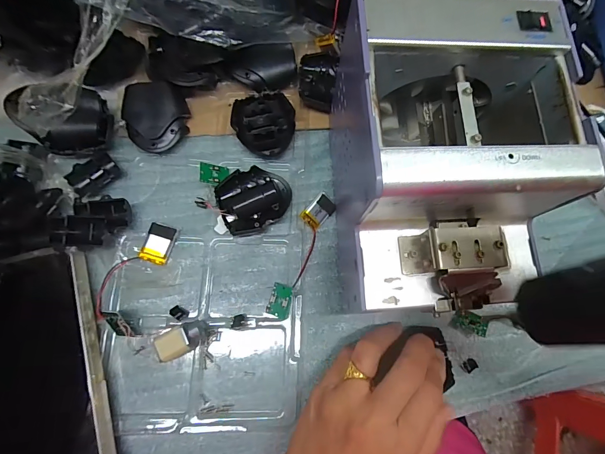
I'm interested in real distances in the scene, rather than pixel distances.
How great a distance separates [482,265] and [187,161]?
0.253 meters

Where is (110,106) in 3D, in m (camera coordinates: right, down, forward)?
(-0.172, -0.109, 0.328)

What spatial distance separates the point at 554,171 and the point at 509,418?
106.4cm

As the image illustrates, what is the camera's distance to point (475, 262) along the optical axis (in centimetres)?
19.9

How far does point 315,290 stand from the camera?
0.958 feet

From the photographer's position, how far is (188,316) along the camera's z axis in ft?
0.911

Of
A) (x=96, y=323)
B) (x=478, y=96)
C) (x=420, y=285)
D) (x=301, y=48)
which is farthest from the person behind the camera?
(x=301, y=48)

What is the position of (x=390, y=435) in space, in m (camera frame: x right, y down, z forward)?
(0.053, 0.124, 0.202)

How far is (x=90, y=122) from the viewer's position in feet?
0.956

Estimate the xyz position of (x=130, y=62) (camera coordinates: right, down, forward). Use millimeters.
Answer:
(-156, -150, 330)

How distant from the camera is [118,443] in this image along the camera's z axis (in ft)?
0.855

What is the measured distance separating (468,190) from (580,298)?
0.068m

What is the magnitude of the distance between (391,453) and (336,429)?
35 mm

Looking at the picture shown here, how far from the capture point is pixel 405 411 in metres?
0.209

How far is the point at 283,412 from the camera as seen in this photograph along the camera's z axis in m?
0.261

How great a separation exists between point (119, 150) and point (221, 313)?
165mm

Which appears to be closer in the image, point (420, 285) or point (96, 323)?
point (420, 285)

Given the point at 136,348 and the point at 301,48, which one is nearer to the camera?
the point at 136,348

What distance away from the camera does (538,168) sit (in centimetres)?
16.7

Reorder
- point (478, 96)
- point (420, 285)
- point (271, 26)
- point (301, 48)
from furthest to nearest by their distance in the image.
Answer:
1. point (301, 48)
2. point (271, 26)
3. point (478, 96)
4. point (420, 285)

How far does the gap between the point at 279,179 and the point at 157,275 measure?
12.5 centimetres

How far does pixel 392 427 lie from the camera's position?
0.203 metres
